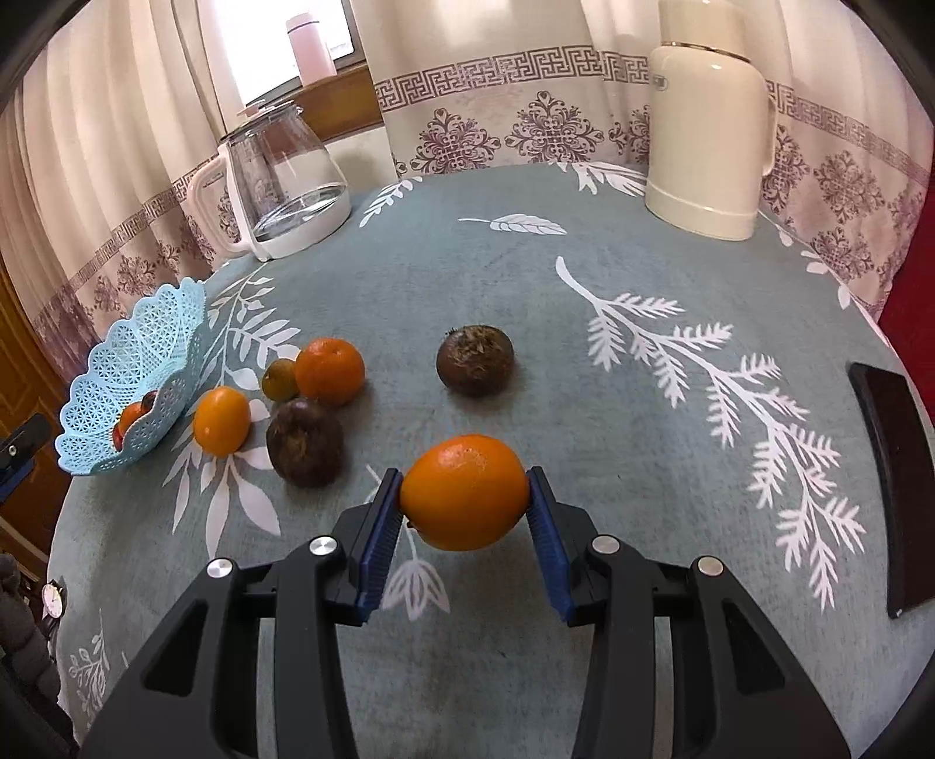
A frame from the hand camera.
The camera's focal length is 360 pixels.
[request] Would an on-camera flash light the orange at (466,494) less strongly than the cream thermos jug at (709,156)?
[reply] no
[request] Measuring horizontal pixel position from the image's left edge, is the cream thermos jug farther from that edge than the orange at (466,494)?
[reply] yes
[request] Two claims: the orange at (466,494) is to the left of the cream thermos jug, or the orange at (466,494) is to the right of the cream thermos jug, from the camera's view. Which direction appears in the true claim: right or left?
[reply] left
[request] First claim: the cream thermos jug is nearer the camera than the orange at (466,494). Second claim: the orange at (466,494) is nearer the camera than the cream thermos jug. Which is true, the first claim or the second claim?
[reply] the second claim
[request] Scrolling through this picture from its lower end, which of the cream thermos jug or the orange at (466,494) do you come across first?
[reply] the orange
